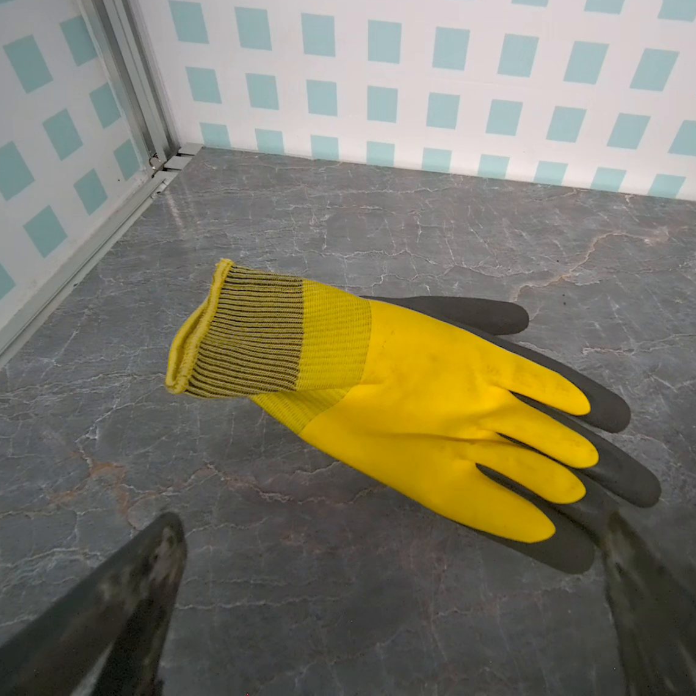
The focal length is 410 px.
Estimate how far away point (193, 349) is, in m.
0.185
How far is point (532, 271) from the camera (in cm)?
30.1
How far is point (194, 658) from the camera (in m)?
0.147
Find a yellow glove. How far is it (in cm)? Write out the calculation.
Position in the image: (392, 386)
Edge pixels: (203, 303), (576, 473)
Apparent span = sqrt((576 - 203)**2 + (473 - 303)**2) = 410 px
Actual span ~ 18.7 cm
Distance = focal length * actual span / apparent span = 410 * 18.7 / 410 = 18.7 cm
